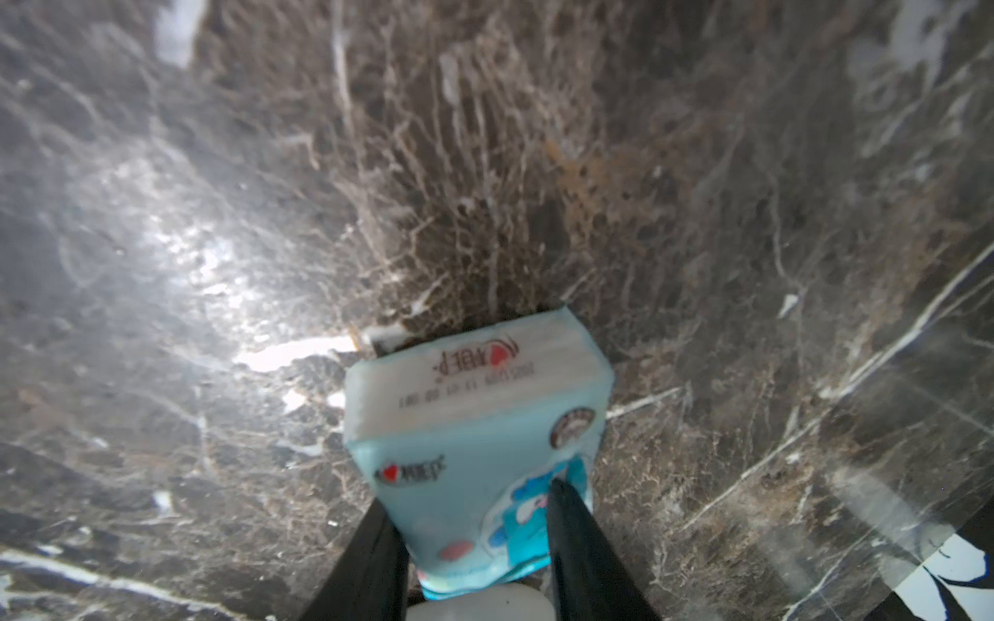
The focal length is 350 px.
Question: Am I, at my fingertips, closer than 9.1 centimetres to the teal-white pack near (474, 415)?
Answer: yep

